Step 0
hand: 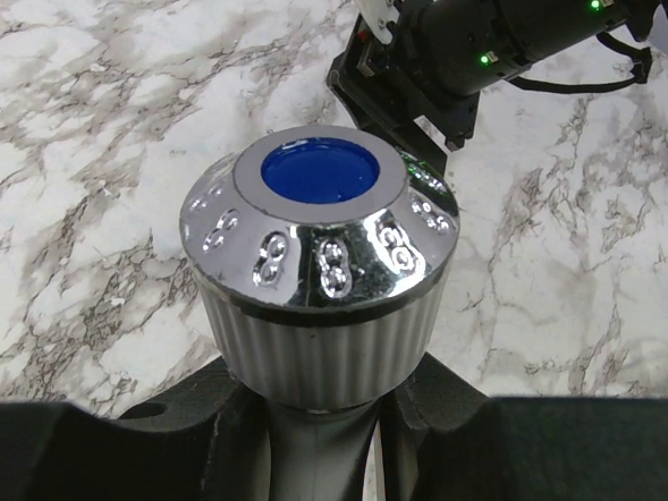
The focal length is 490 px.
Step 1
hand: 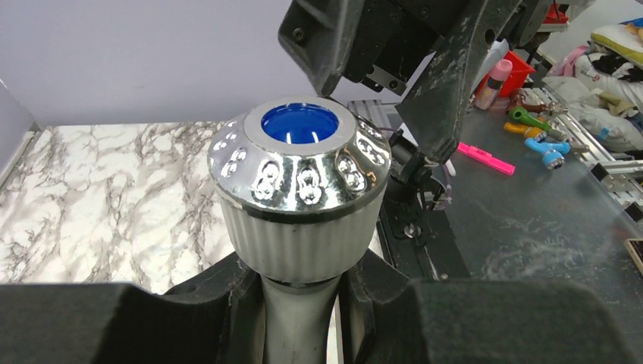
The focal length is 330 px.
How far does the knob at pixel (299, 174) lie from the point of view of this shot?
The z-distance from the camera to the knob at pixel (299, 174) is 5.6 cm.
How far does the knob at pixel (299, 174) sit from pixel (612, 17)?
Straight-line distance, pixel (612, 17) to the knob at pixel (299, 174): 281.4 cm.
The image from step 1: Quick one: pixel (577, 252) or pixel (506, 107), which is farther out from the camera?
Between pixel (506, 107) and pixel (577, 252), the one lying at greater depth is pixel (506, 107).
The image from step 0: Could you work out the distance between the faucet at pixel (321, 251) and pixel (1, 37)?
The faucet at pixel (321, 251) and pixel (1, 37) are 47.1 cm apart.
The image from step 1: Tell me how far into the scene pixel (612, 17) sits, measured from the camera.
From where the picture was taken, pixel (612, 17) is about 199.3 cm away.
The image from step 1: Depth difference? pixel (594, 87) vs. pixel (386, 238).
The distance from the camera to pixel (594, 87) minus the distance to pixel (386, 238) comes out to 129.5 cm.
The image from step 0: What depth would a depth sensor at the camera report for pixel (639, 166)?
Pixel (639, 166) has a depth from the camera of 50.7 cm.
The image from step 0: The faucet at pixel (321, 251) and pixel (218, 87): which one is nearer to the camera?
Of the faucet at pixel (321, 251) and pixel (218, 87), nearest the camera position is the faucet at pixel (321, 251).
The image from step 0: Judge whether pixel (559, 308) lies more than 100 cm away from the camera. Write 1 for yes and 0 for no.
0
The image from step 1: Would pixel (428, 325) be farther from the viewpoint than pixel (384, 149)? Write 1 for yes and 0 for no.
0
